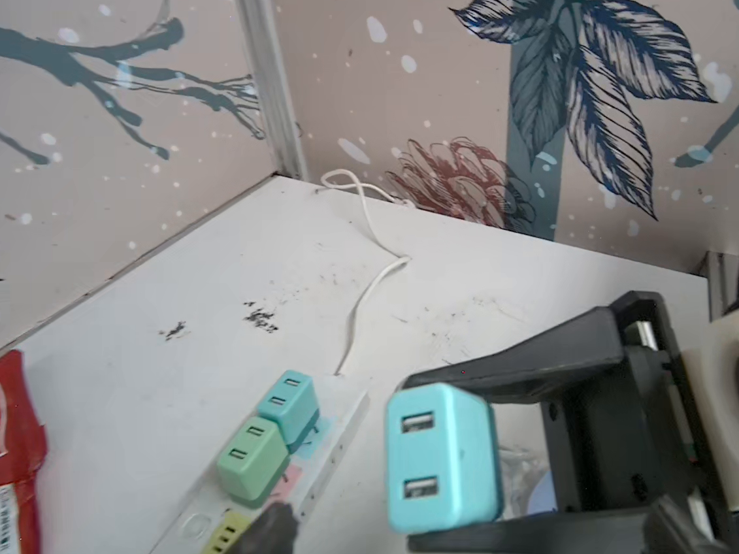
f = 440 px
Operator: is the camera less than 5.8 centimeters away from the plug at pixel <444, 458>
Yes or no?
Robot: No
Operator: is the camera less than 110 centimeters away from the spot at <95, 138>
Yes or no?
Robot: Yes
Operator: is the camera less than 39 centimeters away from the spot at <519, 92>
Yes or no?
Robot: No
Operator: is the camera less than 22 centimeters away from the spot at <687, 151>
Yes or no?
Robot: No
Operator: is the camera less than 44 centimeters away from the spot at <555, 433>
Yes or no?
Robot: Yes
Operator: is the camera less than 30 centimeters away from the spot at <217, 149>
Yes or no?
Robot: No
